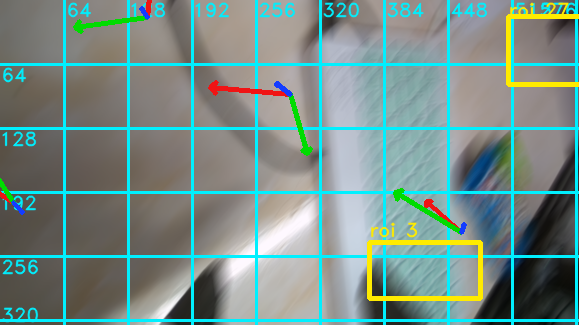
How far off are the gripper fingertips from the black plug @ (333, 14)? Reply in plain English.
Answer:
14.3 centimeters.
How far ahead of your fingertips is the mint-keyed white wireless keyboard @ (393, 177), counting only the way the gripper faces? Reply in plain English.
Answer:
Roughly 9.7 centimeters.
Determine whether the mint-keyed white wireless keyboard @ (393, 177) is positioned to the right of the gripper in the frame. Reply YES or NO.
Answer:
YES
